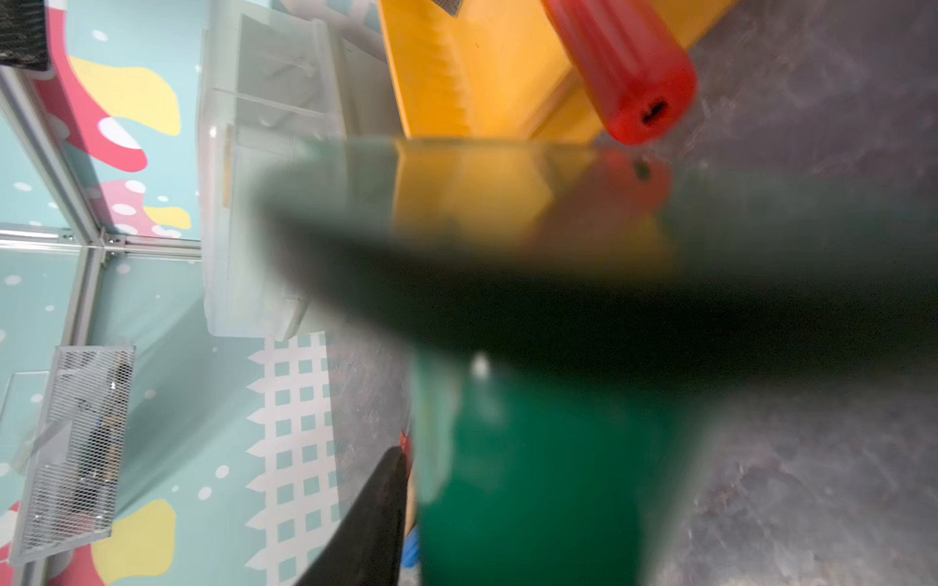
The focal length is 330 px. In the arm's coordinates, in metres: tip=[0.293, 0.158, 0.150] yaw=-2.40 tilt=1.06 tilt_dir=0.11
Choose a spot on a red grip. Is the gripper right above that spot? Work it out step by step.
Red grip: at (630, 59)
Spot straight below the gripper: (679, 400)
Offset right in the image ≈ 0.033 m (as if seen from straight overhead; perspective puts the point's pixel left of the landing spot)
Offset up in the image ≈ 0.113 m
Image right, in the arm's axes = (cos(yaw), sin(yaw)) = (cos(-2.40), sin(-2.40)) = (-0.737, -0.675)
Image up, in the arm's axes = (-sin(yaw), cos(yaw)) = (0.675, -0.737)
Move = offset right * image right + offset up * image up = 0.033 * (-0.737, -0.675) + 0.113 * (0.675, -0.737) = (0.052, -0.106) m
Target = tip + move = (0.293, 0.158) + (0.052, -0.106) = (0.345, 0.052) m
Length of the move = sqrt(0.052^2 + (-0.106)^2) = 0.118 m
Lined up (within 0.02 m)? 0.118 >= 0.02, so no
